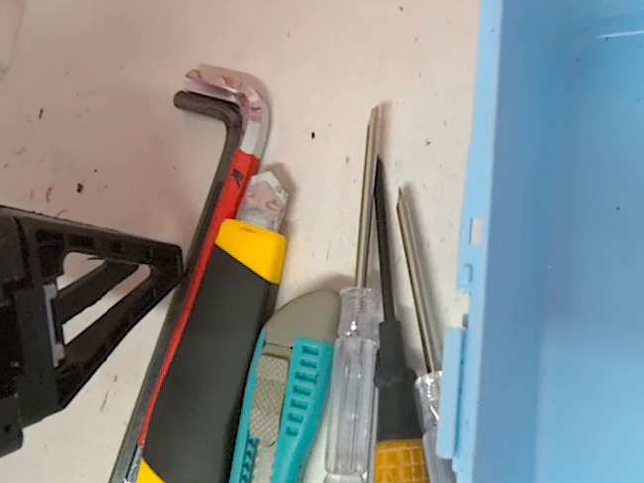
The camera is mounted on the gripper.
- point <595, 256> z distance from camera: 224 millimetres
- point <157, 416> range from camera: 285 millimetres
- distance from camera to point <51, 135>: 381 millimetres
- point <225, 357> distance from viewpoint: 278 millimetres
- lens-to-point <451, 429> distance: 168 millimetres
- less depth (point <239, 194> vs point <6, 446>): Point <6, 446>
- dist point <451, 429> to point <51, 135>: 292 millimetres
